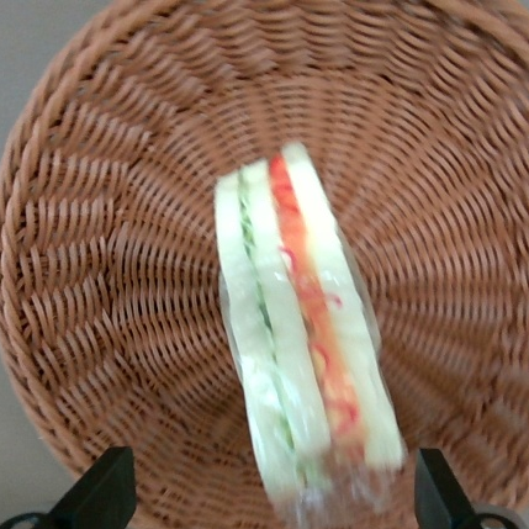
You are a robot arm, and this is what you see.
Operator: With the camera turning rightward, would whatever is at the centre of the current view leave the shot earlier or later than the basket at 102,248?
Robot: later
Operator: Say the basket at 102,248 is blown leftward. Does it drift toward the edge or the middle of the image?
Robot: the edge
